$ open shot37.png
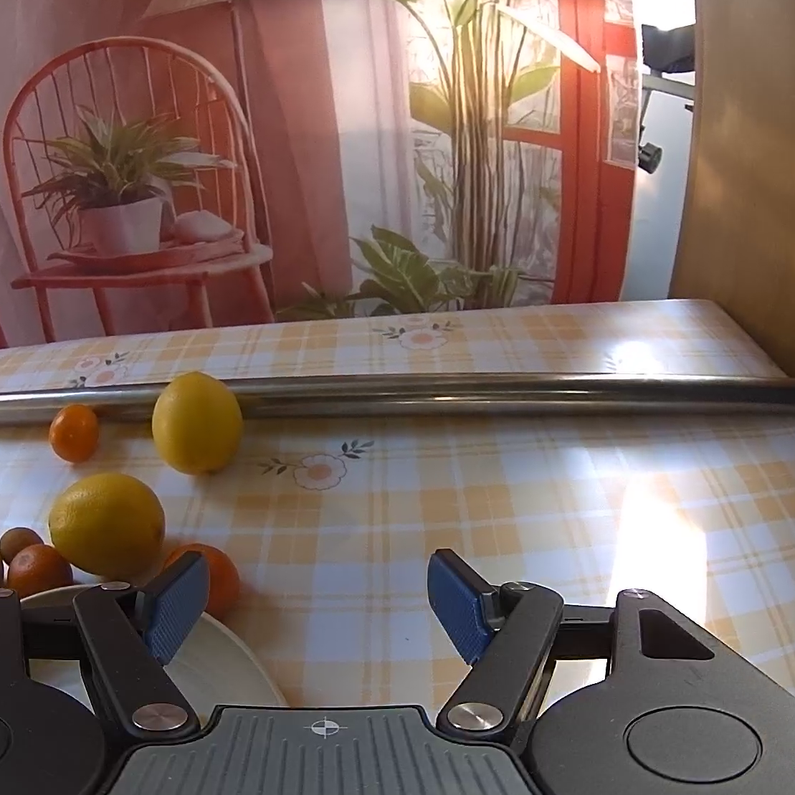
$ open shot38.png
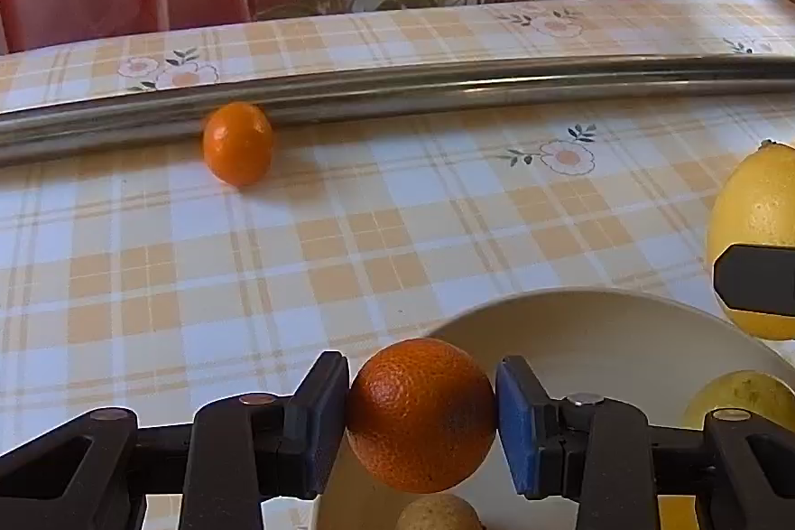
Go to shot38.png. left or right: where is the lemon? Right
